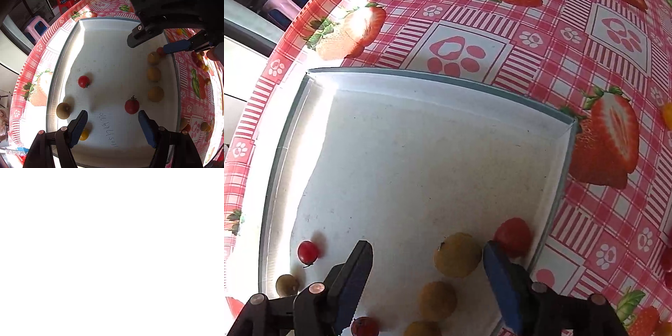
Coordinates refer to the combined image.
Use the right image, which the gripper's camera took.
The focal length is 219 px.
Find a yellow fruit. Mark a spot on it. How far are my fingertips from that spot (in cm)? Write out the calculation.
Where the fingertips would meet: at (429, 249), depth ≈ 12.9 cm
Yellow fruit: at (457, 254), depth ≈ 12.4 cm
Forward = object depth − fingertip depth = 12.4 − 12.9 = -0.5 cm
Right of the fingertips ≈ 1.7 cm
Down from the fingertips ≈ 0.2 cm
Straight-line distance = √(forward² + right² + down²) = √((-0.5)² + 1.7² + 0.2²) = 1.8 cm
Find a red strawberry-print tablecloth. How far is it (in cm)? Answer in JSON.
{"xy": [539, 36], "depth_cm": 13.0}
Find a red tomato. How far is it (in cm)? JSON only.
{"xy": [513, 236], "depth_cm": 11.5}
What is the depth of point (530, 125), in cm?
12.1
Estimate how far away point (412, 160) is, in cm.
15.3
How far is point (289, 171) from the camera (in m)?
0.176
